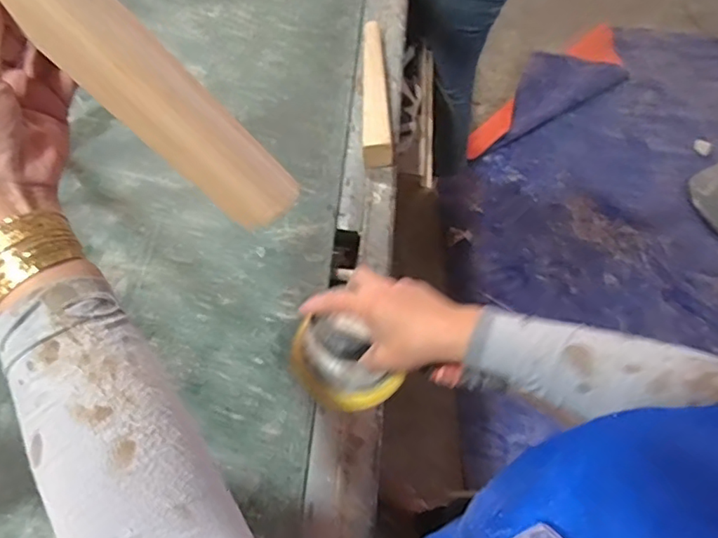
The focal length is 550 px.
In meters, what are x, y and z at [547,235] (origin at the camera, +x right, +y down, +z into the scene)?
(0.573, -0.100, 1.768)

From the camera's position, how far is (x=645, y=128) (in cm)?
215.9

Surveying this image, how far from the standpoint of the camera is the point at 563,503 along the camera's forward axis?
0.248 metres

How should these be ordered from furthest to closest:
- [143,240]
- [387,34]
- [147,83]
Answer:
[387,34], [143,240], [147,83]

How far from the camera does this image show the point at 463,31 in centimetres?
122.9

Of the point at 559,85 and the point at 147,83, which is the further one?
the point at 559,85

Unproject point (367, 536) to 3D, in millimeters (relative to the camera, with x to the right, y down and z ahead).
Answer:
(8, 293, 594)

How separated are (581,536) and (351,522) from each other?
414mm

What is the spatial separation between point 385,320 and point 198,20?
2.686 feet

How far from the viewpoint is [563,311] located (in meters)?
1.634

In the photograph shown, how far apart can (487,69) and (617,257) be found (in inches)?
31.42

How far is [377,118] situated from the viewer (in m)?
0.864

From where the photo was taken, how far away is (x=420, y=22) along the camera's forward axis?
1247 mm

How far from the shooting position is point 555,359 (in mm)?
414

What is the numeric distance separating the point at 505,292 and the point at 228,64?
1034mm

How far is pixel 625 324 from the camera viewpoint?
1624mm

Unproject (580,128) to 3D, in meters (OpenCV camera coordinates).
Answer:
(0.775, -0.493, 2.063)

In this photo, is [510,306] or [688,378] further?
[510,306]

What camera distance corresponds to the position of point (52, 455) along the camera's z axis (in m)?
0.241

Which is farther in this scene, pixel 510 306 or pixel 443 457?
pixel 510 306

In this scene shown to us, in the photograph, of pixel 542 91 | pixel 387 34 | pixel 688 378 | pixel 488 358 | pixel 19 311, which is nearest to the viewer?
pixel 19 311

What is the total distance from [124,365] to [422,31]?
1.184 m

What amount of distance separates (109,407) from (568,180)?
6.221 feet
